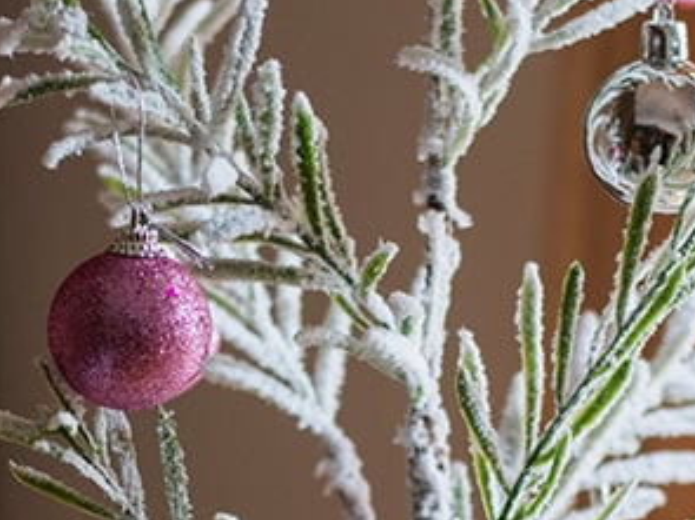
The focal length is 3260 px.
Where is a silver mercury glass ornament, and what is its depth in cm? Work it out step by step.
Location: (658, 118)
Endpoints: (627, 201), (679, 22)
Size in the image = √((679 − 627)² + (201 − 22)²) = 186 px
Physical size ≈ 3.6 cm
Depth = focal length × physical size ÷ size in the image = 3260 × 3.6 ÷ 186 = 63.1 cm
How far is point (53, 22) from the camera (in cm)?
60.6
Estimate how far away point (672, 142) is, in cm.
62.4
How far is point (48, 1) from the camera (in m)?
0.606
